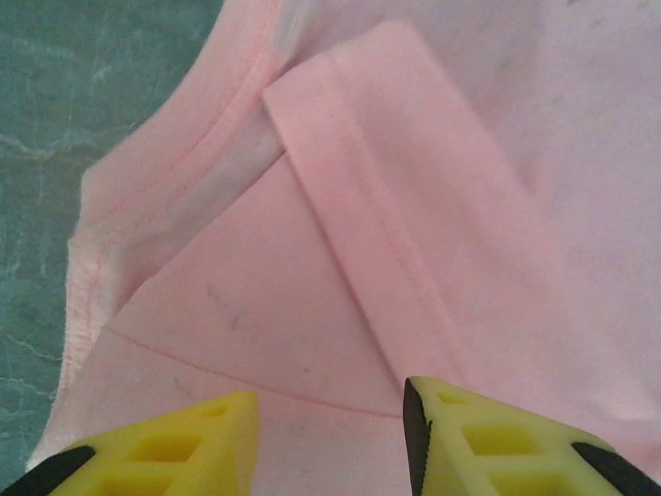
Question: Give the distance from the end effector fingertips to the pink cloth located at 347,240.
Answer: 5.7 centimeters

